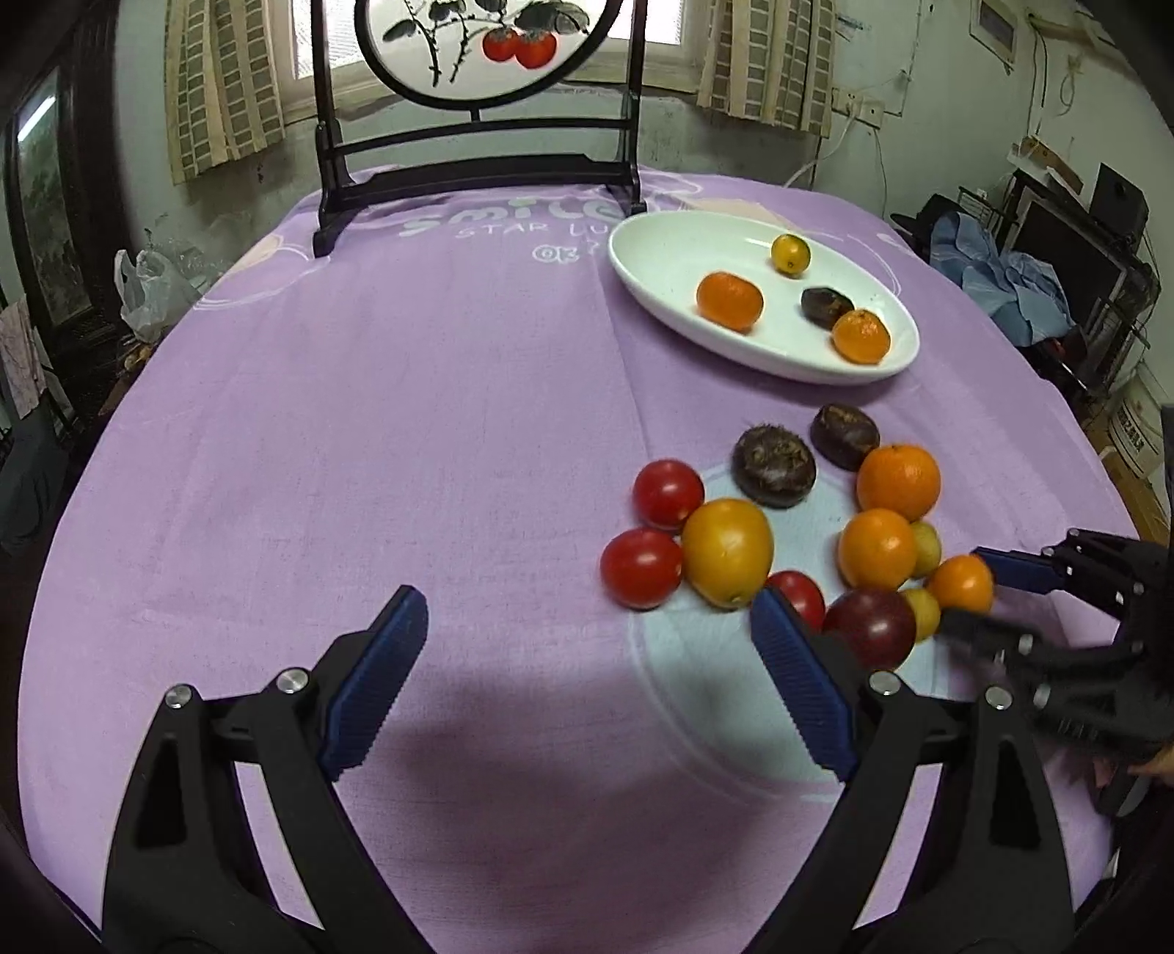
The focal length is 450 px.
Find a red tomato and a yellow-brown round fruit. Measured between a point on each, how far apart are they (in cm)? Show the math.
Red tomato: pixel (642, 561), depth ≈ 15.4 cm
Yellow-brown round fruit: pixel (727, 541), depth ≈ 15.3 cm
Gap across the image ≈ 3.1 cm
Depth gap = 15.4 - 15.3 = 0.1 cm
Straight-line distance = √(gap across the image² + depth gap²) = √(3.1² + 0.1²) = 3.1 cm
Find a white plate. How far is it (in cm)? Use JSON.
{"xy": [662, 253], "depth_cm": 34.6}
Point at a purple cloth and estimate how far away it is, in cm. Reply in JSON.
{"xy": [438, 405], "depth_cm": 22.8}
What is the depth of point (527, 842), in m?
0.107
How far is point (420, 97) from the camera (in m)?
0.343
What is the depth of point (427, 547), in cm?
17.7
